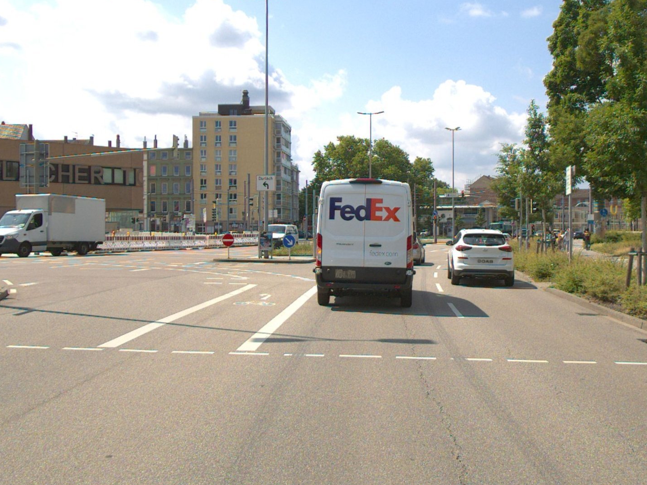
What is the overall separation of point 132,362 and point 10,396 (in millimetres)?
2023

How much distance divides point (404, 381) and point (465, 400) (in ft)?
3.12

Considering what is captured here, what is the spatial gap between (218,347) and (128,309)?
4855 millimetres

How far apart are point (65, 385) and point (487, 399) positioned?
4.08m

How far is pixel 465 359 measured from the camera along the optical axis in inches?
356

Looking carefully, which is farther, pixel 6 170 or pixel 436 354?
pixel 6 170

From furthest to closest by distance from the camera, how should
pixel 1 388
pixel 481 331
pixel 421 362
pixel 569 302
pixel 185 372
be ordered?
pixel 569 302 > pixel 481 331 > pixel 421 362 > pixel 185 372 > pixel 1 388

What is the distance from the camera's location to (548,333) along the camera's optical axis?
11.6 m

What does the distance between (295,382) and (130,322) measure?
5380 millimetres

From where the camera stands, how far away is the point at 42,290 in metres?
17.5

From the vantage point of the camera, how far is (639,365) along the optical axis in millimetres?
8707

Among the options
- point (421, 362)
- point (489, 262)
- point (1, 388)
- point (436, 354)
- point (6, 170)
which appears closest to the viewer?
point (1, 388)

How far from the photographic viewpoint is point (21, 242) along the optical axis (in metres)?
35.6

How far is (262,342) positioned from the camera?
10.2 meters

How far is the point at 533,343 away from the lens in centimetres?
1051

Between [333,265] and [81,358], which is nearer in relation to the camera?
[81,358]

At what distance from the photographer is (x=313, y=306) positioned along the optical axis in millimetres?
15112

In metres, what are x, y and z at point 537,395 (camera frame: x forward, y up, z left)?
(7.06, -1.42, -2.07)

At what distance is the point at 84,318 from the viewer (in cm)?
1249

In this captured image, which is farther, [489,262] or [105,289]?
[489,262]

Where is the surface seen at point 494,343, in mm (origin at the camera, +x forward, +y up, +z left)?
(10457, -1381, -2466)

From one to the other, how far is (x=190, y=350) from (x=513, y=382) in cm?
408

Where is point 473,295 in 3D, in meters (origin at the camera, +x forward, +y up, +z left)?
(18.53, -1.27, -3.82)
